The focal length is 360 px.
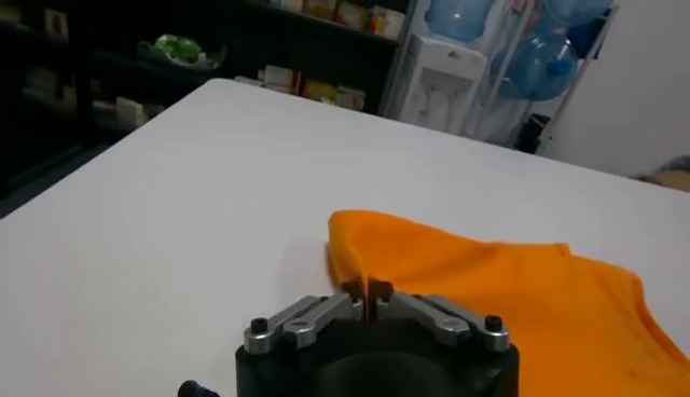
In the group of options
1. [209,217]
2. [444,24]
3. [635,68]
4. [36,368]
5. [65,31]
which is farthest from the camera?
[635,68]

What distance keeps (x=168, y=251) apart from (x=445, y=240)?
21.2 centimetres

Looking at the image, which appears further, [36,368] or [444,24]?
[444,24]

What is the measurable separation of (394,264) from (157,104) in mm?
1996

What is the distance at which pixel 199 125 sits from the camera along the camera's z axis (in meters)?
0.427

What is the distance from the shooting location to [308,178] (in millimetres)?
383

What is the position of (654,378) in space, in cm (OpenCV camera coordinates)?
(21.2, 12.2, 24.3)

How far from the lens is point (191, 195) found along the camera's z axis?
1.001 ft

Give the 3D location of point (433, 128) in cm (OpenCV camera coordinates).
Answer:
(40.5, -34.5, 167.6)

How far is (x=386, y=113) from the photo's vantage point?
1845 mm

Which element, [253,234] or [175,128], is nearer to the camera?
[253,234]

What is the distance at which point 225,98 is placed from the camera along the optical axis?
52.8 centimetres

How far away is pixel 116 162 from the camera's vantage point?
0.319 m

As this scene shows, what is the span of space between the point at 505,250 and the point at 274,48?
1793 millimetres

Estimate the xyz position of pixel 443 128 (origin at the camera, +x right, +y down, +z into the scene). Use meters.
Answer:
(0.449, -0.344, 1.668)

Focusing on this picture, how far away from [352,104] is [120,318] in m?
1.736

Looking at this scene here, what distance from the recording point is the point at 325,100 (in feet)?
5.739

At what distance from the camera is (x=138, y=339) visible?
18.6 cm

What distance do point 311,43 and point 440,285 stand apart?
1.777m

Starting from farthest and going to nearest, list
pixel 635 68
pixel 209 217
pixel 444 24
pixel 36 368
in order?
pixel 635 68
pixel 444 24
pixel 209 217
pixel 36 368

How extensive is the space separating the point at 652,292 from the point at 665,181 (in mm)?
2224

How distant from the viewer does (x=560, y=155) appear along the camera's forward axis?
2110 millimetres

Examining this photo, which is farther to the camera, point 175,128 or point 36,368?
point 175,128
